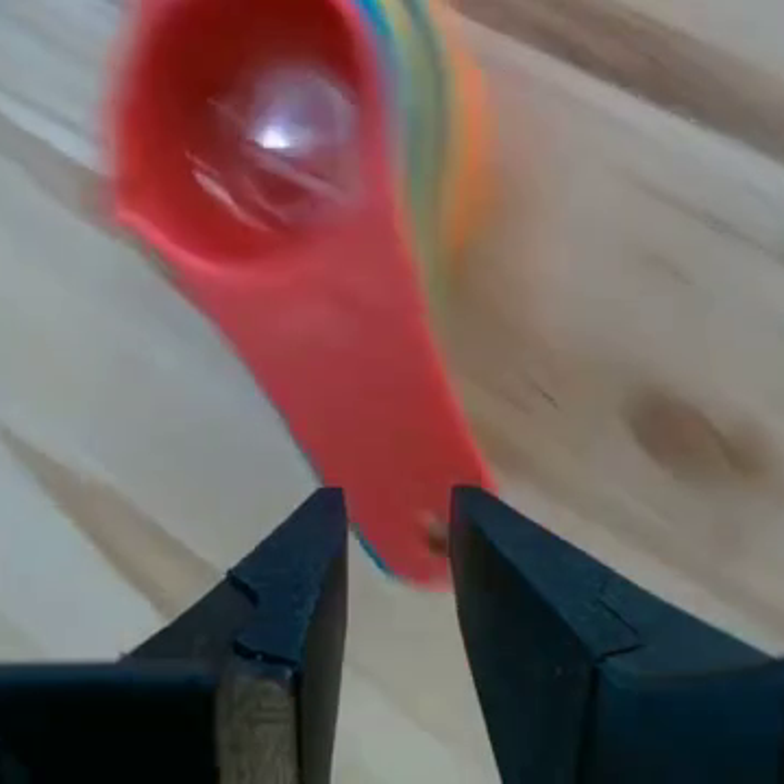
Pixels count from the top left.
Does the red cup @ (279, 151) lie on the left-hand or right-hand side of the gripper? Left
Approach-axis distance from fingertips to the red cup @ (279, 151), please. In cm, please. 5.9 centimeters
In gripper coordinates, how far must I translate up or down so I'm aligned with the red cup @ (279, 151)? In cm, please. Up: 5.2 centimeters
